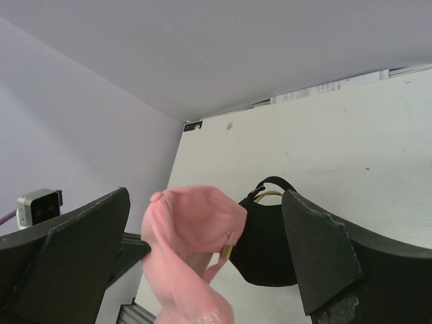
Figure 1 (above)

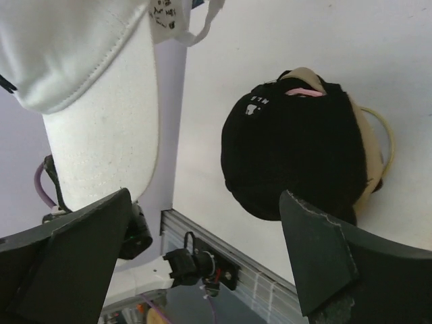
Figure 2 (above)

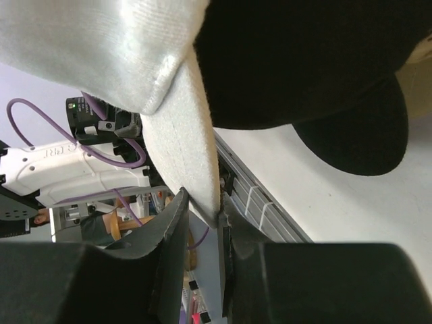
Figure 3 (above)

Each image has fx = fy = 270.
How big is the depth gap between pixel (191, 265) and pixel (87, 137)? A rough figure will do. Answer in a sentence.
My estimate is 47 centimetres.
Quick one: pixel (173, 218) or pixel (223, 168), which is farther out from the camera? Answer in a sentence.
Pixel (223, 168) is deeper.
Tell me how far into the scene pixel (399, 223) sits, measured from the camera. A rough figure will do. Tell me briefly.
22 centimetres, roughly.
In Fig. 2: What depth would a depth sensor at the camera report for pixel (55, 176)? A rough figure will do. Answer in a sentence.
I'd say 22 centimetres.
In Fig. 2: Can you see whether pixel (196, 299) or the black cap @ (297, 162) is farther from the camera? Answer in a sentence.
Pixel (196, 299) is farther.
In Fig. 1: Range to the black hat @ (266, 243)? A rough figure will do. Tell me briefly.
Around 40 centimetres.
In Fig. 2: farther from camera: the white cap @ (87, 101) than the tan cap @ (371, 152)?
no
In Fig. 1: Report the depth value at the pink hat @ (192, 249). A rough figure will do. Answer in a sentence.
It's roughly 32 centimetres from the lens.
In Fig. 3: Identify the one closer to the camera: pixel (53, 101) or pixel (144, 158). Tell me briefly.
Closer: pixel (144, 158)
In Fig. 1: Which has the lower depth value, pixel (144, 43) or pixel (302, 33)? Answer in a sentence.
It looks like pixel (302, 33) is nearer.
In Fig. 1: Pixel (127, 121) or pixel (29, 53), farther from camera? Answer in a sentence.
I think pixel (127, 121).
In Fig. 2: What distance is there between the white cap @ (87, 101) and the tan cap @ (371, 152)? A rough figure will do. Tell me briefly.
Somewhere around 26 centimetres.
